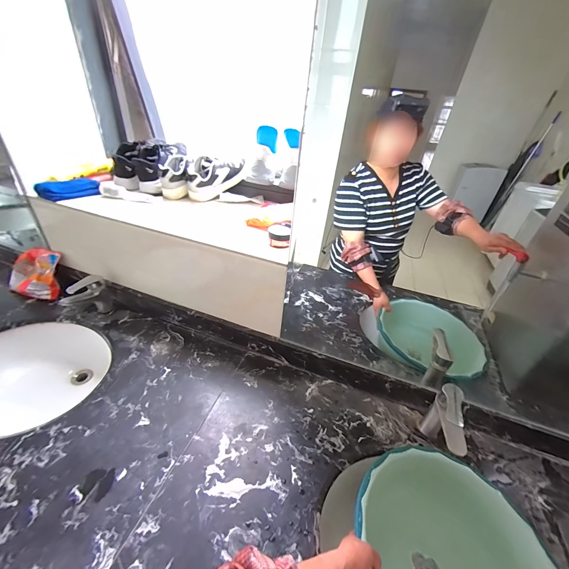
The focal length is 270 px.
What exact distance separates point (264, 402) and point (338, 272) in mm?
784

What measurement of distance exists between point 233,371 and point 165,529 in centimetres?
36.1

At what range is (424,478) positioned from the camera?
24.16 inches

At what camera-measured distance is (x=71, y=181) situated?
0.89m

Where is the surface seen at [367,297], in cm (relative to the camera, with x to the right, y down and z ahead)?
(36.2, 6.0, 117.2)

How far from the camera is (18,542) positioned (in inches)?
18.71

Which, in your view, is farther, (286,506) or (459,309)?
(459,309)

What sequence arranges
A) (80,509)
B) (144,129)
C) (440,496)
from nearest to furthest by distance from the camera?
(80,509) < (440,496) < (144,129)

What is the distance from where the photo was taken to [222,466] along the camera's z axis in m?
0.59

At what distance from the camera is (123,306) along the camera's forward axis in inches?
39.34

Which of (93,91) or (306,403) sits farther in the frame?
(93,91)

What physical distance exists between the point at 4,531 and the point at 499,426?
1.07 metres

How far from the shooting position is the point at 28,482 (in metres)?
0.55

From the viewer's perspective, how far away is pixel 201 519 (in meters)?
0.51

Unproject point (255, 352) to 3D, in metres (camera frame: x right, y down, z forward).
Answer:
(-0.093, 0.218, 0.860)

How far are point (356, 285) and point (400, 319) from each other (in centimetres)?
24.6

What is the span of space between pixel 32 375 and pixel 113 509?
88.7 cm

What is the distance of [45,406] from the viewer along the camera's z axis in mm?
1135

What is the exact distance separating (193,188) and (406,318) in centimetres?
94.8

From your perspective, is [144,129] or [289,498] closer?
[289,498]

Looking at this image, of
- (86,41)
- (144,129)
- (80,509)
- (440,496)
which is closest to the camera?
(80,509)

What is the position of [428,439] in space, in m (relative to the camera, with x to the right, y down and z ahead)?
(0.368, 0.399, 0.687)

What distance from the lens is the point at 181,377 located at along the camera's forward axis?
76.5 centimetres
